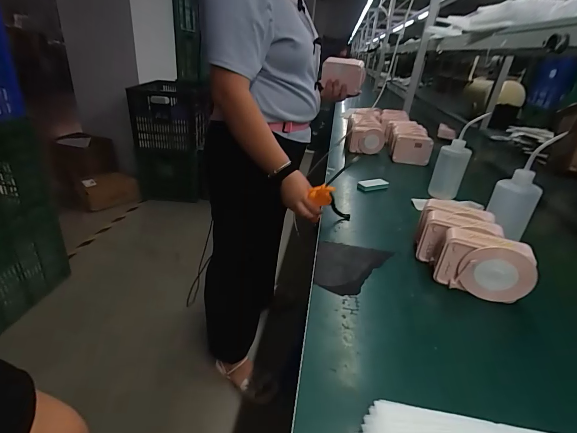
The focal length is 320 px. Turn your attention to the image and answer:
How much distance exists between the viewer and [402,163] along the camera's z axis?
3.943 feet

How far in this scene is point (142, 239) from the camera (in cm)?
188.3

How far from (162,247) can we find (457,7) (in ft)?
8.367

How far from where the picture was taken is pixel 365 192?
947mm

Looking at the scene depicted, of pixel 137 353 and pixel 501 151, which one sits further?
pixel 501 151

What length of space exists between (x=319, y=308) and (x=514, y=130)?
1664mm

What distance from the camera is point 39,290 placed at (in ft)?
4.274

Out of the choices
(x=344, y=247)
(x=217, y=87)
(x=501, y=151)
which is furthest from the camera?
(x=501, y=151)

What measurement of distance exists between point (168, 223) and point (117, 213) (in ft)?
1.176

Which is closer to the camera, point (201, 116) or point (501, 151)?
point (501, 151)

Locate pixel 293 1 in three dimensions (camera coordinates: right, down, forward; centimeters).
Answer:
(1.0, -54.2, 79.4)

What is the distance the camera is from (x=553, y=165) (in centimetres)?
125.7

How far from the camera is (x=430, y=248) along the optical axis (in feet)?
2.051

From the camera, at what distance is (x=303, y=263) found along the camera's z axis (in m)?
1.410

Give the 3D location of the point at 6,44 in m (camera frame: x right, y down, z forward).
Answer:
(-0.961, -0.586, 0.995)

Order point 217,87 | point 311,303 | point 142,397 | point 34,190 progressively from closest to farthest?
point 311,303 < point 217,87 < point 142,397 < point 34,190

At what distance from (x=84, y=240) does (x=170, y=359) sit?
3.412 feet

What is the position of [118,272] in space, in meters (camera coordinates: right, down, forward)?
(-0.936, 0.305, 1.668)

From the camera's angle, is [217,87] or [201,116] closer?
[217,87]

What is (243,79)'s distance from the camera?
688mm

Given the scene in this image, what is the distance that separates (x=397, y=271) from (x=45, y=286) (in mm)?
1497

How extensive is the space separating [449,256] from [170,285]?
143.0cm

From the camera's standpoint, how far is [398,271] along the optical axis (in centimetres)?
61.4
